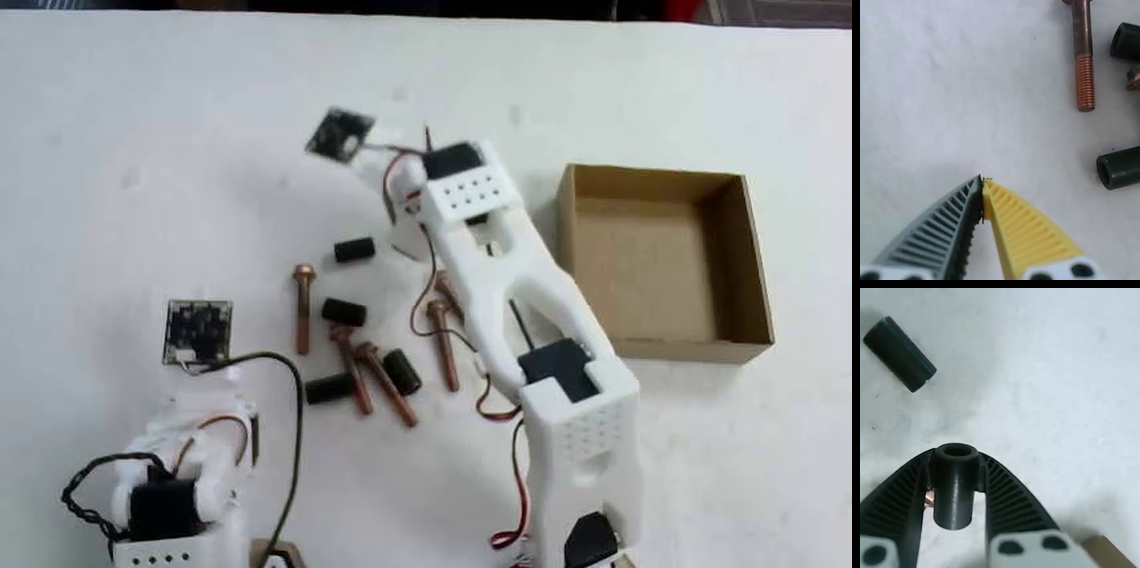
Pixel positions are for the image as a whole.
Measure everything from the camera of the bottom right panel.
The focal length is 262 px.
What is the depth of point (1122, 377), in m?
0.171
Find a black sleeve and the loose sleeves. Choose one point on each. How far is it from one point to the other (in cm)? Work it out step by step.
Black sleeve: at (956, 492), depth ≈ 11.9 cm
Loose sleeves: at (899, 353), depth ≈ 13.4 cm
Offset in the image plane ≈ 7.3 cm
Depth offset = 13.4 - 11.9 = 1.5 cm
Distance = sqrt(offset in the image plane^2 + depth offset^2) = sqrt(7.3^2 + 1.5^2) = 7.5 cm
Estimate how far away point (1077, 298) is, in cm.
15.4
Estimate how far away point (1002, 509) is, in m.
0.094
